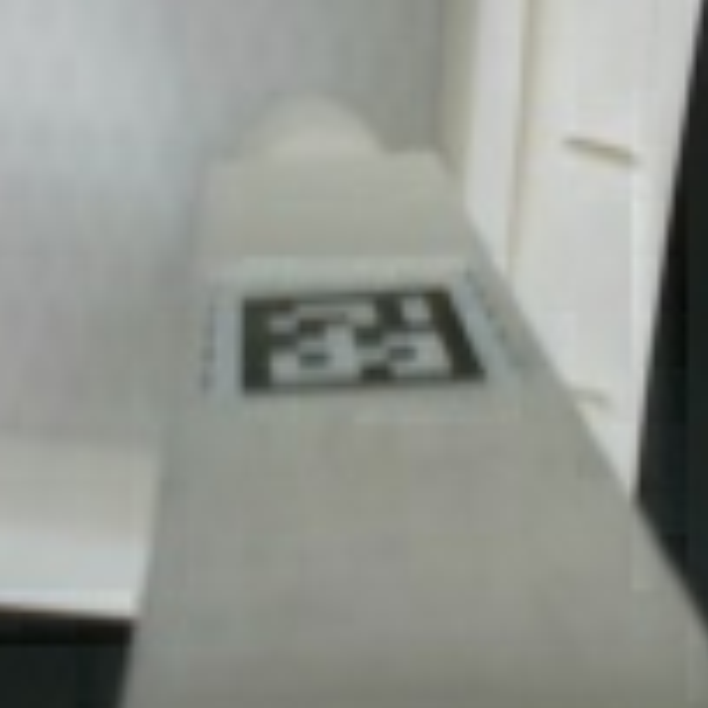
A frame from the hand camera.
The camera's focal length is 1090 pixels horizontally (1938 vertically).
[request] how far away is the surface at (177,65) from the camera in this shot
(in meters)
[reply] I'd estimate 0.174 meters.
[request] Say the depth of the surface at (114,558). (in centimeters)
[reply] That's 15.8 centimeters.
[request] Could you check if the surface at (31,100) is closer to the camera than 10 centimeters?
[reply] No.
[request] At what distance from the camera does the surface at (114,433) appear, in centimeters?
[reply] Roughly 18.1 centimeters.
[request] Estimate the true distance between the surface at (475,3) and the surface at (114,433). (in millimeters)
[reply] Estimated: 72 millimeters.
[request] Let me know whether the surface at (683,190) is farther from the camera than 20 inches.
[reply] No.
